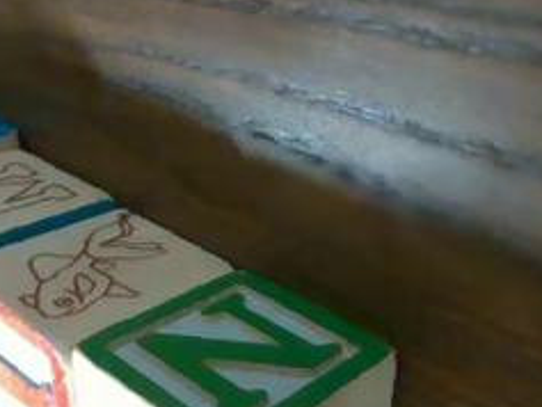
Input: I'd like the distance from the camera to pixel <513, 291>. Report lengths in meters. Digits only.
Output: 0.08
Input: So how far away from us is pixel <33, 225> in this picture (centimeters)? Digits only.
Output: 12
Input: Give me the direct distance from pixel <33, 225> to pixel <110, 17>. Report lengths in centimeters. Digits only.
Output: 3
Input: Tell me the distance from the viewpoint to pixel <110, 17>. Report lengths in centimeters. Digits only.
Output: 12
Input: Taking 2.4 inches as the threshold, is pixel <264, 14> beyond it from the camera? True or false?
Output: True
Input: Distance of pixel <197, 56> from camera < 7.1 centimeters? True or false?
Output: False
